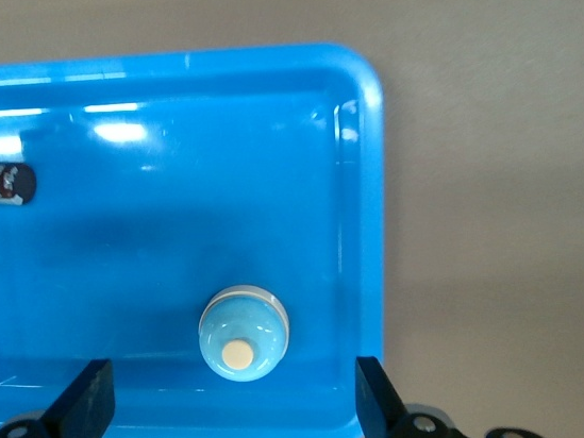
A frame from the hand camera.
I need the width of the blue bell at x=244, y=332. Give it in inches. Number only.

2.4

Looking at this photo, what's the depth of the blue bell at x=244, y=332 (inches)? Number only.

10.5

